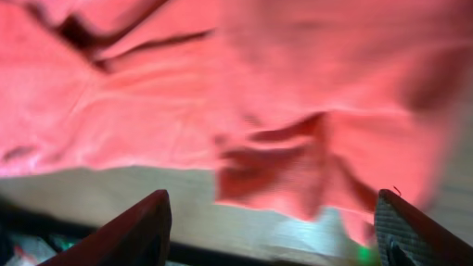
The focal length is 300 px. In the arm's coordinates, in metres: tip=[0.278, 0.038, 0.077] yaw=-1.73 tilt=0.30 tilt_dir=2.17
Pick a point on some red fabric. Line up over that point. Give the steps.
Red fabric: at (298, 101)
Where the gripper would land: (309, 71)
Error right in the picture ≈ -0.005 m
Error up in the picture ≈ -0.020 m
Picture right, in the arm's axes = (cos(yaw), sin(yaw)) = (cos(-1.73), sin(-1.73)) = (-0.159, -0.987)
Picture up, in the arm's axes = (-sin(yaw), cos(yaw)) = (0.987, -0.159)
Move = error right × picture right + error up × picture up = -0.005 × (-0.159, -0.987) + (-0.020) × (0.987, -0.159) = (-0.019, 0.008) m
Target = tip + move = (0.278, 0.038) + (-0.019, 0.008) = (0.259, 0.046) m
Length of the move = √((-0.019)² + 0.008²) = 0.021 m
Lined up to begin with (within 0.02 m)? 0.021 ≥ 0.02, so no
